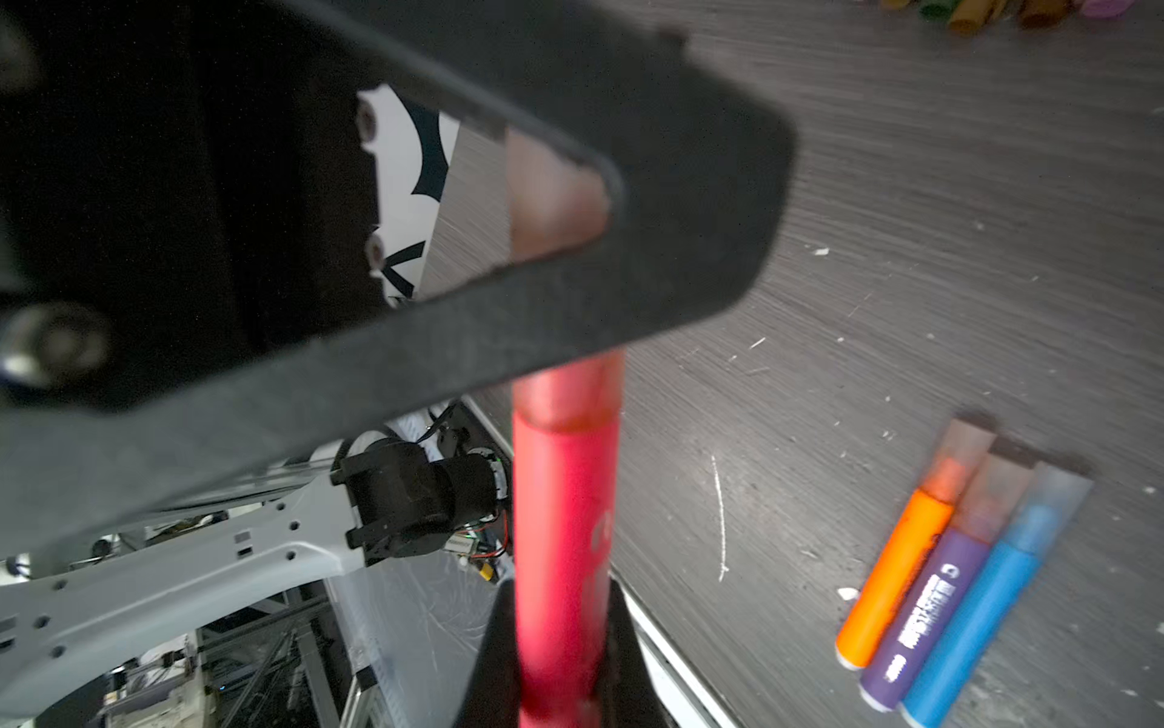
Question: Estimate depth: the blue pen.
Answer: approx. 172 millimetres

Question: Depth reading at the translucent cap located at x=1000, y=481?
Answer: approx. 176 millimetres

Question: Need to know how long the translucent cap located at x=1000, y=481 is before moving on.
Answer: approx. 35 millimetres

